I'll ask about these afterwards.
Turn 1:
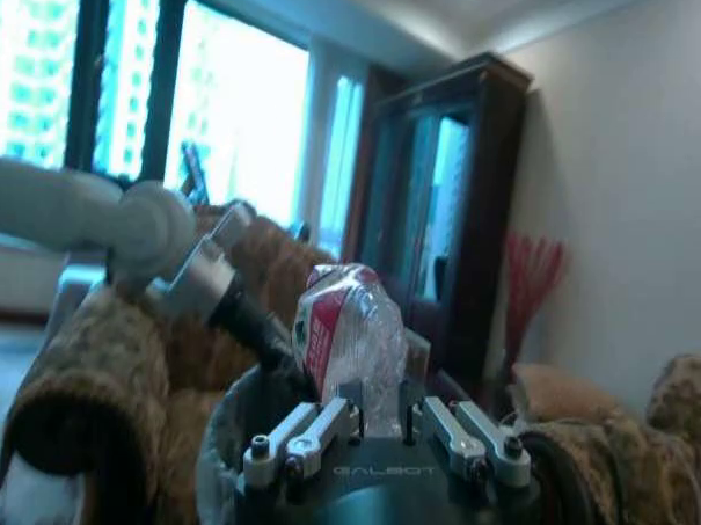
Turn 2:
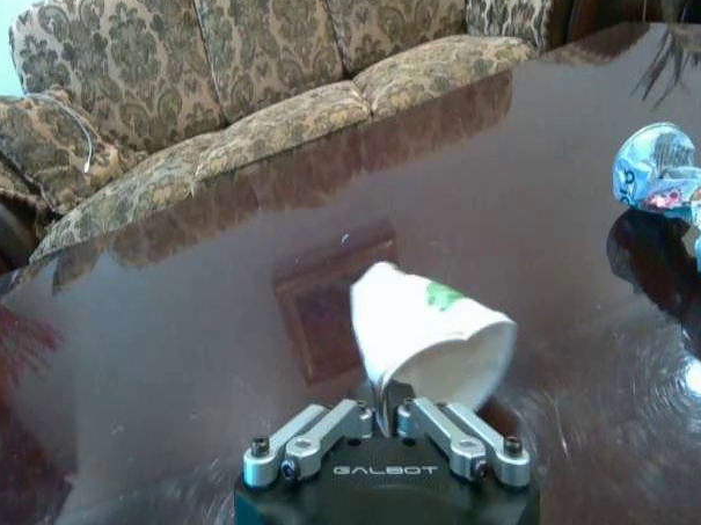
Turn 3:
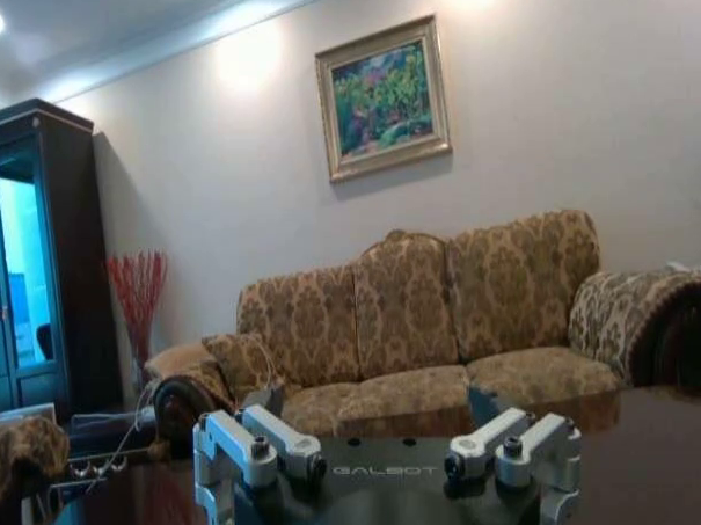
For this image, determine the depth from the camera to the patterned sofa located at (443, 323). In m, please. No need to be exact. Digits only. 2.0
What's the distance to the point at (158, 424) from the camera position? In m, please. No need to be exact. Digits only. 1.7
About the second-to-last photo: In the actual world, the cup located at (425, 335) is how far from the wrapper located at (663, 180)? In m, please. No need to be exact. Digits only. 0.2
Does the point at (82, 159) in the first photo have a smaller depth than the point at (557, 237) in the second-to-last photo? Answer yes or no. no
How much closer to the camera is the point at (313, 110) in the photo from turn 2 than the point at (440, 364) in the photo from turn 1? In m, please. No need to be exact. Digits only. 1.4
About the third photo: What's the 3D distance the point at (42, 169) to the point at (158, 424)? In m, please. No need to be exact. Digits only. 1.7
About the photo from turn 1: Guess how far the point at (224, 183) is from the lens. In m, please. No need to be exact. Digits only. 3.7
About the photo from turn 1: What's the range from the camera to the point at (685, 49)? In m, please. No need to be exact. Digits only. 1.9
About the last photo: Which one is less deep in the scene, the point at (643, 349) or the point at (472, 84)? point at (643, 349)
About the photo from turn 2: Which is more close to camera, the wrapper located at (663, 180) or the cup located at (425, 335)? cup
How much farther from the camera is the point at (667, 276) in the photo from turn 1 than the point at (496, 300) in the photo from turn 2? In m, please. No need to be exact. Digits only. 1.5
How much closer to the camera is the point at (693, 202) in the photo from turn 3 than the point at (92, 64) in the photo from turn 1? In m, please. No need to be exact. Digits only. 1.1
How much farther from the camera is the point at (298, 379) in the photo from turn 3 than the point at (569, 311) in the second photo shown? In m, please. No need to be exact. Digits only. 1.9
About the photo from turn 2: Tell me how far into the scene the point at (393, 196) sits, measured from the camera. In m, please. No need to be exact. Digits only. 0.5
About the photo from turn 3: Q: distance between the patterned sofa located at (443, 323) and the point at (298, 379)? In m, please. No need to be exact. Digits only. 0.8
